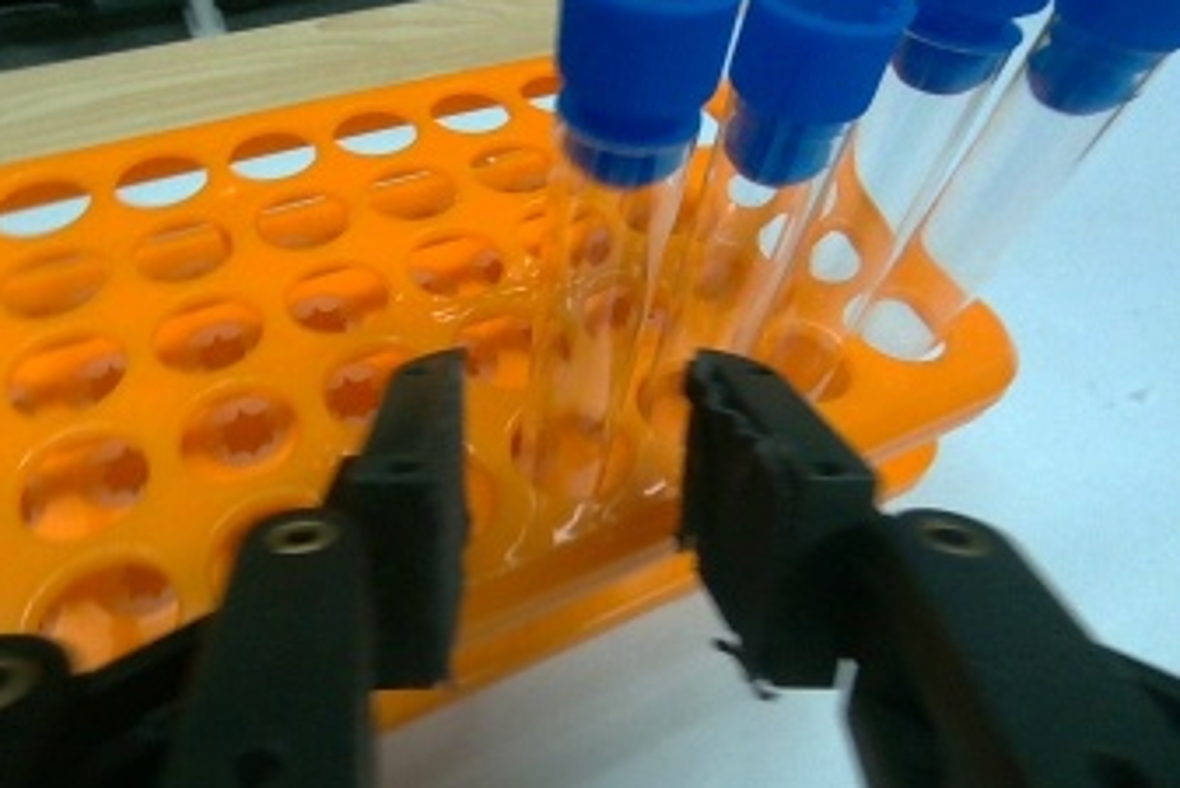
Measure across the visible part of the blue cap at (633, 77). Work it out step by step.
Real size ≈ 1.3 cm
Opposite edges: (561, 77), (719, 77)
Size in the image = 719 - 561 = 158 px
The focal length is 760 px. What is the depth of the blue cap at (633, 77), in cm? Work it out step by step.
Distance = focal length * real size / size in the image = 760 * 1.3 / 158 = 6.3 cm
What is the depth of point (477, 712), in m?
0.138
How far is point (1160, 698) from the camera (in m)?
0.061
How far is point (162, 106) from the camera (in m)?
0.285
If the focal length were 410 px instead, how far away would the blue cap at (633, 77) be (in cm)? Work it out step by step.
Distance = focal length * real size / size in the image = 410 * 1.3 / 158 = 3.4 cm
